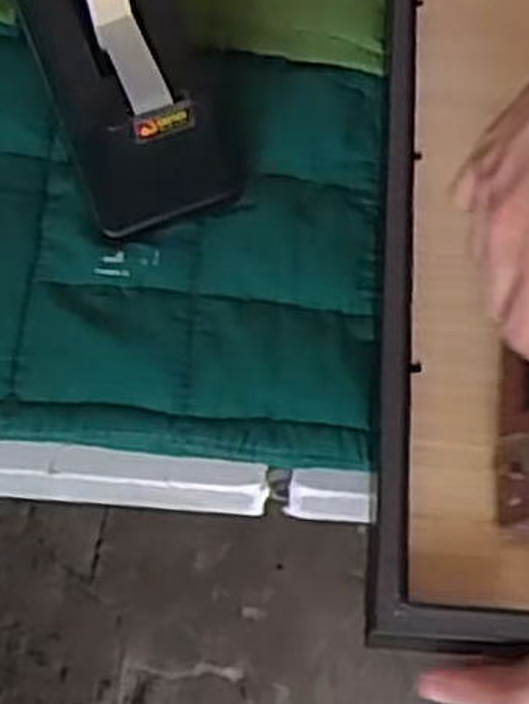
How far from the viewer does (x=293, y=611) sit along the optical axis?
3.906 ft

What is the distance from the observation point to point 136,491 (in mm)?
528

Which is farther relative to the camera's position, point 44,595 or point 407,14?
point 44,595

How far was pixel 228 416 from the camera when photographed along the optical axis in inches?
20.41

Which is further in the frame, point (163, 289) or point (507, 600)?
point (163, 289)

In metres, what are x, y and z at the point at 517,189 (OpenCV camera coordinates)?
(0.094, -0.060, 0.394)

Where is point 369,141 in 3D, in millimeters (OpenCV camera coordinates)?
(59, -119, 598)

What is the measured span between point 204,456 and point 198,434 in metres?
0.011

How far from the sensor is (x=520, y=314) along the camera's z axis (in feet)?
1.361

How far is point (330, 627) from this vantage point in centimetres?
118.3

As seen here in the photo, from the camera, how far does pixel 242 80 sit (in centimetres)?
60.8

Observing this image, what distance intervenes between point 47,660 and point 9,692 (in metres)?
0.046

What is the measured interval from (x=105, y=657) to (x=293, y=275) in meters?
0.748

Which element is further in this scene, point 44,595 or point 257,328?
point 44,595

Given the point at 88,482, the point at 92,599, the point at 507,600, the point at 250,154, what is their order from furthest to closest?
the point at 92,599 → the point at 250,154 → the point at 88,482 → the point at 507,600

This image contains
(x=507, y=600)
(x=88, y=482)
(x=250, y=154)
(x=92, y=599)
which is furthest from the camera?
(x=92, y=599)

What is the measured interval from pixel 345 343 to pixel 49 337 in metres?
0.144

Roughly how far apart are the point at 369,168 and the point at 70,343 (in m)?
0.188

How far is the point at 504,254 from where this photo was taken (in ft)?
1.334

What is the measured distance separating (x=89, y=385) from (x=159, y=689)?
0.736 m

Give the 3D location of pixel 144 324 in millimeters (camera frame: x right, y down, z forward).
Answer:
(-59, -14, 538)

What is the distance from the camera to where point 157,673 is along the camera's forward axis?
1.183m

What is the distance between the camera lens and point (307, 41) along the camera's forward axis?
2.036 ft
